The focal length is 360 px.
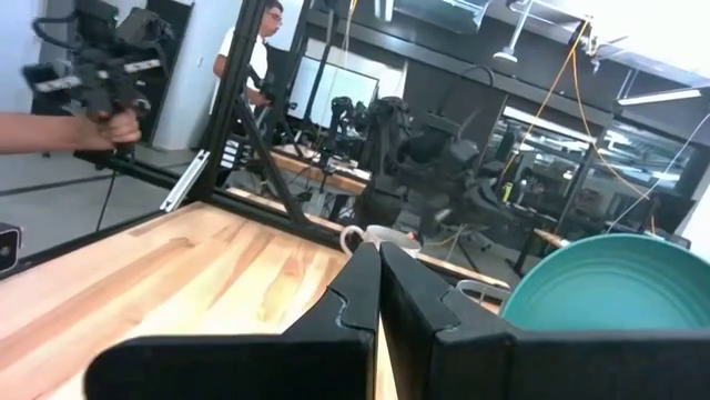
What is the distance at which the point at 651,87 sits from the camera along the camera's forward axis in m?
3.65

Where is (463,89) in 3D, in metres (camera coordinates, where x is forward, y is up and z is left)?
(3.712, 1.118, -1.128)

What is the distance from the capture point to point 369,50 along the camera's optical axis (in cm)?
381.2

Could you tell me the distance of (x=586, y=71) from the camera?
12.243ft

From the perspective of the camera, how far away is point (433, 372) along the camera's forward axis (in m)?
0.06

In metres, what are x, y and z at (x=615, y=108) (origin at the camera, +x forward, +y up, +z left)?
(3.723, 0.933, -2.723)

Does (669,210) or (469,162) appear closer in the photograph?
(469,162)

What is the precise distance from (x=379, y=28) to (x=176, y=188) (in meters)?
3.61

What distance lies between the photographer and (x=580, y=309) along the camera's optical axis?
12.60 inches

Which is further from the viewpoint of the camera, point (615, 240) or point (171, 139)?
point (171, 139)

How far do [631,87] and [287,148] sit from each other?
12.011 feet

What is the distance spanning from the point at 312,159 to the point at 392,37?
88.26 inches

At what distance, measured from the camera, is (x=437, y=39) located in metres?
3.72

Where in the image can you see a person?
[254,56]

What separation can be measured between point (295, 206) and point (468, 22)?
364.7 cm

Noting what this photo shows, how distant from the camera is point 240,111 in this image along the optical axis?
72.7 centimetres

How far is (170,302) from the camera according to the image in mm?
411

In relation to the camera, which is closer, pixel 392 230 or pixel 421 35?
pixel 392 230
